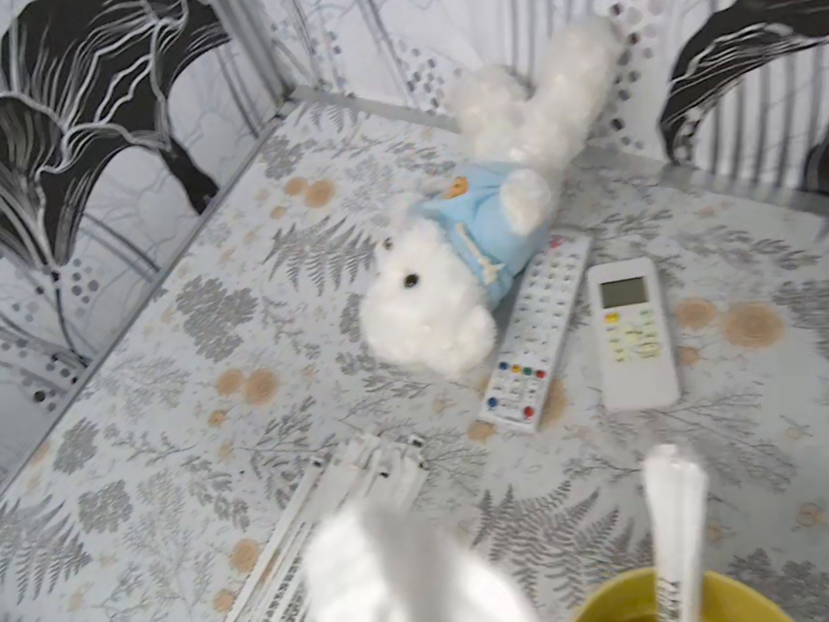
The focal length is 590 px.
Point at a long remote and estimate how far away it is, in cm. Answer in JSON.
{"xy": [527, 357], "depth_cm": 50.0}
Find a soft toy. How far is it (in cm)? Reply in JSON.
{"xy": [463, 243], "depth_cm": 48.4}
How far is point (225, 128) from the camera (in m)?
0.817
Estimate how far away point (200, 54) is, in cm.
75.0
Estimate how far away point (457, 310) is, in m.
0.475
